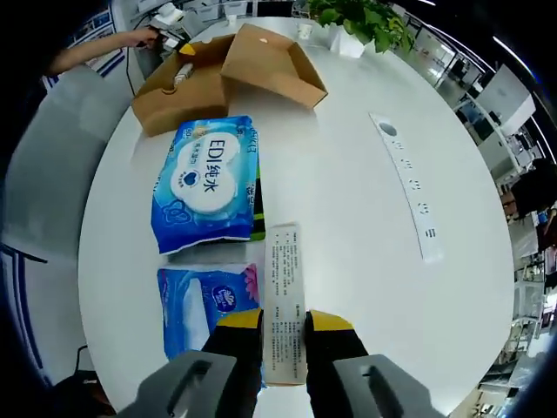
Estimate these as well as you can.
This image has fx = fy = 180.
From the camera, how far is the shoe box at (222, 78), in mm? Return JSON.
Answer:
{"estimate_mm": 181}
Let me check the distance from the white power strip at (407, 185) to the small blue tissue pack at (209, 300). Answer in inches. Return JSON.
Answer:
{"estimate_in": 12.3}
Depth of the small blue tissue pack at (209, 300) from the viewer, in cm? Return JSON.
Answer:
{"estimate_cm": 12.2}
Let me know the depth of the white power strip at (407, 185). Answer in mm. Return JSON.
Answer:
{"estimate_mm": 249}
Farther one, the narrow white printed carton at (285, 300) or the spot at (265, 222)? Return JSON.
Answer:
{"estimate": "spot at (265, 222)"}
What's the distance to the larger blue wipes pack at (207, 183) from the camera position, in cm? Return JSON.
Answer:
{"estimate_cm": 17.1}
